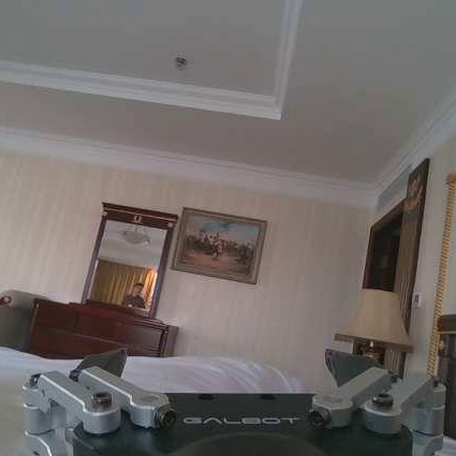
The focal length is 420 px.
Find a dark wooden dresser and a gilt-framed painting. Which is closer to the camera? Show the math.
Dark wooden dresser: at (67, 332), depth ≈ 340.9 cm
Gilt-framed painting: at (219, 246), depth ≈ 390.9 cm
Compare the depths: 340.9 < 390.9
Closer: dark wooden dresser
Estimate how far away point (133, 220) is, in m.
3.98
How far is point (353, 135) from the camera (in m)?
3.08
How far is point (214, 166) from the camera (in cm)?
404.9
